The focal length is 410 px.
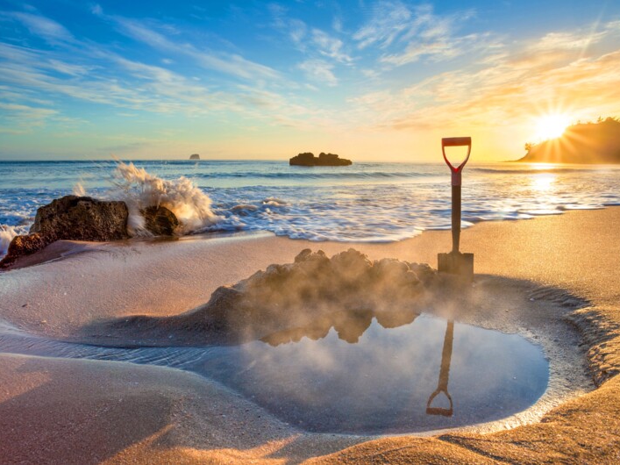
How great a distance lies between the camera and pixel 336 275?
316 centimetres

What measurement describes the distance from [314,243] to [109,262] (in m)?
2.54

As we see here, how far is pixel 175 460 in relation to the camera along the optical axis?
55.7 inches

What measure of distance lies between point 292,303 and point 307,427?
130cm

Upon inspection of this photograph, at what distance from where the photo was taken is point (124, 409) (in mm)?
1739

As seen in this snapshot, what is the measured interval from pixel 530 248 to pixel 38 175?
27388 mm

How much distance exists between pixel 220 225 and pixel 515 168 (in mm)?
34857

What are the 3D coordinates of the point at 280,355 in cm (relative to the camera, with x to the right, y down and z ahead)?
(-17, 69, 231)

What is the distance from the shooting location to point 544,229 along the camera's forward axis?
6014 mm

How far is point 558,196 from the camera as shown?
431 inches

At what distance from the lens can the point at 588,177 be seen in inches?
744

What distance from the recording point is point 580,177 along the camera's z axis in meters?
19.2

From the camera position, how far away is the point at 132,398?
5.99 ft

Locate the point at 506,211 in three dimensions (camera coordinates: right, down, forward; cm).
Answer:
(400, -44, 818)

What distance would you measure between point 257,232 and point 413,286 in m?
3.89

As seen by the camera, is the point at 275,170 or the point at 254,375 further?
the point at 275,170

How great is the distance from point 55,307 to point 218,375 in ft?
5.99

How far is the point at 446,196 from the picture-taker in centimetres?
1202

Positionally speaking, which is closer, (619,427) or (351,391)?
(619,427)

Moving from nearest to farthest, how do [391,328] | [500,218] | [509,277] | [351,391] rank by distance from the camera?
[351,391], [391,328], [509,277], [500,218]

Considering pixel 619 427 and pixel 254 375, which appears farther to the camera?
pixel 254 375

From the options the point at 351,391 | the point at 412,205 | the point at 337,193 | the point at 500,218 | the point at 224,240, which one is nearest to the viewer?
the point at 351,391

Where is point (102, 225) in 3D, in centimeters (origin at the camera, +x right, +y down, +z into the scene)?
(-313, -10, 632)
